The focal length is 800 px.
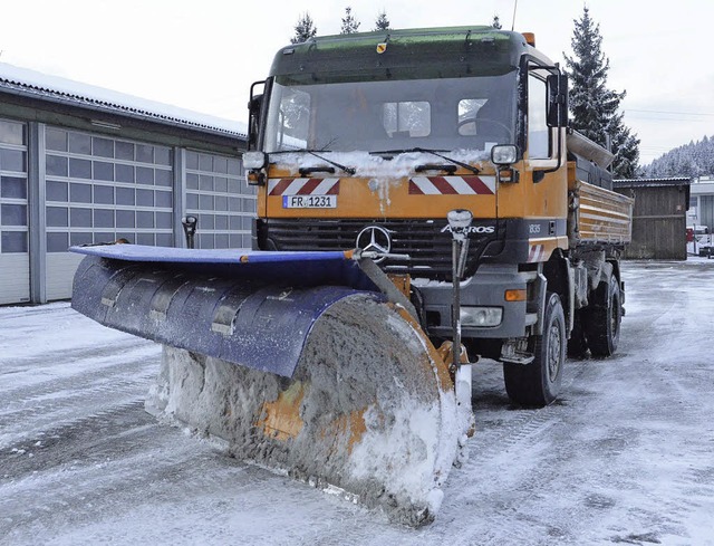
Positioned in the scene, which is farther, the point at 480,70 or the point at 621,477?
the point at 480,70

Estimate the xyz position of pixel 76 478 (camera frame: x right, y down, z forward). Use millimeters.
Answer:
(-1496, 1095, 4250)

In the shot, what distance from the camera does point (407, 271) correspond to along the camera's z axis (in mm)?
5297

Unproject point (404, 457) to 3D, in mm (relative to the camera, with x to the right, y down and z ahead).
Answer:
(221, 858, 3717)

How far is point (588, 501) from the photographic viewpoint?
12.7ft

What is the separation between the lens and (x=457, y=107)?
533 cm

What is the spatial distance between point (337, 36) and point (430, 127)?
1.19 m

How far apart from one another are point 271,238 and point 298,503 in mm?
2432

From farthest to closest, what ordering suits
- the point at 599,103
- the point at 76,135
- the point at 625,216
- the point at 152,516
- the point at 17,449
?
1. the point at 599,103
2. the point at 76,135
3. the point at 625,216
4. the point at 17,449
5. the point at 152,516

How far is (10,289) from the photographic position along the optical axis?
13.3 m

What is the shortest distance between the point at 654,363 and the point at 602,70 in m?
35.8

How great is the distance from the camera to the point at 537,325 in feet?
18.2

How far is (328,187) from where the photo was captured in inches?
215

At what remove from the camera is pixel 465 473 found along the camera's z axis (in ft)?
14.2

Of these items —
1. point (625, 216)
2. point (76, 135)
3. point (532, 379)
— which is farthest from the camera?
point (76, 135)

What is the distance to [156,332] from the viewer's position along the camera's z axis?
4230mm

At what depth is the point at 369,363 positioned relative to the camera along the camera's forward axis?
397 centimetres

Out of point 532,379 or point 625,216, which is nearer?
point 532,379

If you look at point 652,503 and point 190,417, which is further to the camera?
point 190,417

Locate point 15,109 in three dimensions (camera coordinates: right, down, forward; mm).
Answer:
(-5591, -2663, 13031)

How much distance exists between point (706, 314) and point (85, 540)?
11.4m

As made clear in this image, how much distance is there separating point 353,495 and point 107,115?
1240cm

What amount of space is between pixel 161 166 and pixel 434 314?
41.7ft
